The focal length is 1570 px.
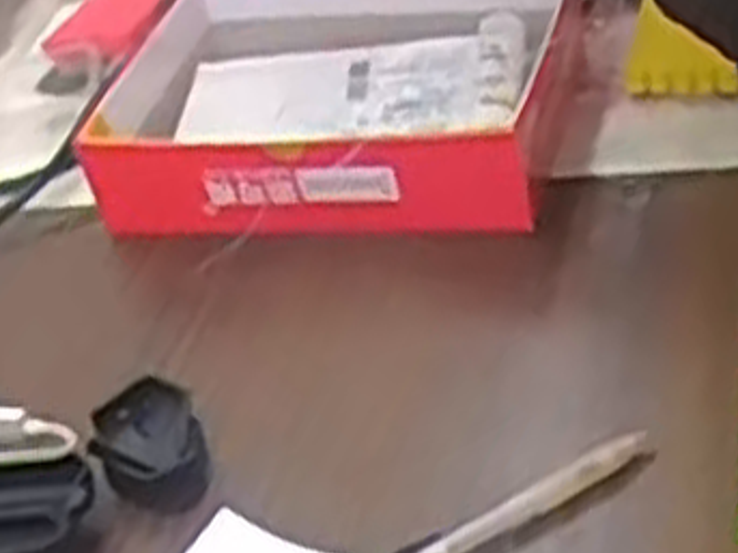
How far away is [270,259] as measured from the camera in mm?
695

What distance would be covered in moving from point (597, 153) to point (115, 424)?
0.258 m

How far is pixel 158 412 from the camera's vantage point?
61.2 cm

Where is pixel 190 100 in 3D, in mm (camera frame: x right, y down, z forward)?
(-93, -92, 822)

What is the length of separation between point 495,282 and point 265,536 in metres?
0.154

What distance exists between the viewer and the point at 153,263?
725 millimetres

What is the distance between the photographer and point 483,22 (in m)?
0.785

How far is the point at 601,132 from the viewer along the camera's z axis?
28.99 inches

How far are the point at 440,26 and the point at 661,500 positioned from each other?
33.5 cm

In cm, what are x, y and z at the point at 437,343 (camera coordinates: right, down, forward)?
(2.9, 2.7, 64.8)

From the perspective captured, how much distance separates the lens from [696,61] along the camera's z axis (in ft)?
2.381

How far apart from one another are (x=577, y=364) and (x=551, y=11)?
21.2 centimetres

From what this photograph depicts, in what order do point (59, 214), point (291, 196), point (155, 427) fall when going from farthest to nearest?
point (59, 214)
point (291, 196)
point (155, 427)

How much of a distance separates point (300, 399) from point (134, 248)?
133 mm

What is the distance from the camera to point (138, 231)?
2.411 feet

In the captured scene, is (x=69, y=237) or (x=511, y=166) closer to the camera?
(x=511, y=166)

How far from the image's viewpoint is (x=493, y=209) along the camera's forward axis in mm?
682

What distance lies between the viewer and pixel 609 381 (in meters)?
0.616

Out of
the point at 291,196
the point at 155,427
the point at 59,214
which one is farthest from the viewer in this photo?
the point at 59,214

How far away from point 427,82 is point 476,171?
97 millimetres

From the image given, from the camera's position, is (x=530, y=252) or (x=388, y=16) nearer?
(x=530, y=252)

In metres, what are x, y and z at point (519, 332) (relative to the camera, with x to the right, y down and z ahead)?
(0.061, 0.023, 0.636)

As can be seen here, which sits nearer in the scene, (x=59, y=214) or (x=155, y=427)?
(x=155, y=427)
